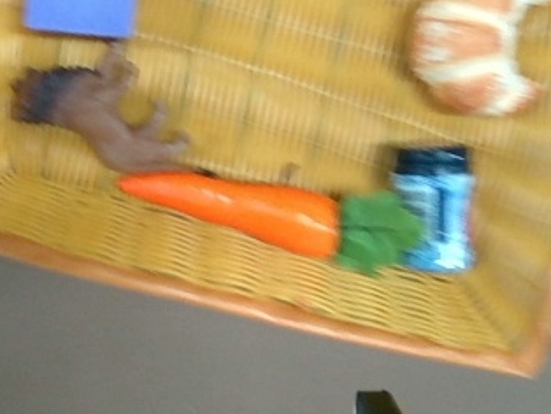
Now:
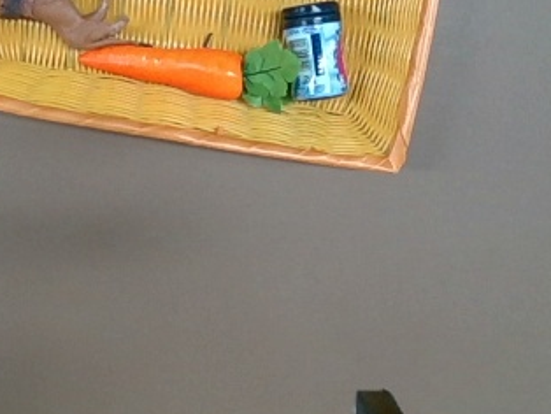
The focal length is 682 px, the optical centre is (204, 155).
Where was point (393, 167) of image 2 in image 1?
[530, 372]
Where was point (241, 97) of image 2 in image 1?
[331, 256]
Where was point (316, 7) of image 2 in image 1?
[444, 153]
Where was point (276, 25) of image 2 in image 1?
[382, 162]
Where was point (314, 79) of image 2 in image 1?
[432, 246]
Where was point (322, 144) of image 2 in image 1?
[431, 330]
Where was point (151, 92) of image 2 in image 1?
[211, 236]
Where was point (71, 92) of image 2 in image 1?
[105, 231]
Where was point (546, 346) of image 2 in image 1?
out of view
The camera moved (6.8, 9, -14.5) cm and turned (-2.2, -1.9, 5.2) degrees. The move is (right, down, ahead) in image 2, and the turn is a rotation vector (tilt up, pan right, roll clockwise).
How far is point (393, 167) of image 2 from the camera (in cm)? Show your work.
In image 1: (530, 372)
Lens distortion: small
With the camera's turn undone = (530, 372) rotated by (2.2, 1.9, -5.2) degrees = (572, 315)
Disparity in x = 572 − 393 = 179 px
Pixels from centre = 572 − 204 = 368 px
Depth = (focal length × move right − pixels from centre × move ahead) / disparity = (682 × 6.8 − 368 × (-14.5)) / 179 = (4637.6 − (-5336)) / 179 = 9973.6 / 179 = 55.7 cm
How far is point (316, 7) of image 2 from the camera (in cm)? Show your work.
In image 1: (444, 153)
Lens distortion: small
With the camera's turn undone = (444, 153) rotated by (2.2, 1.9, -5.2) degrees = (468, 104)
Disparity in x = 468 − 316 = 152 px
Pixels from centre = 468 − 204 = 264 px
Depth = (focal length × move right − pixels from centre × move ahead) / disparity = (682 × 6.8 − 264 × (-14.5)) / 152 = (4637.6 − (-3828)) / 152 = 8465.6 / 152 = 55.7 cm
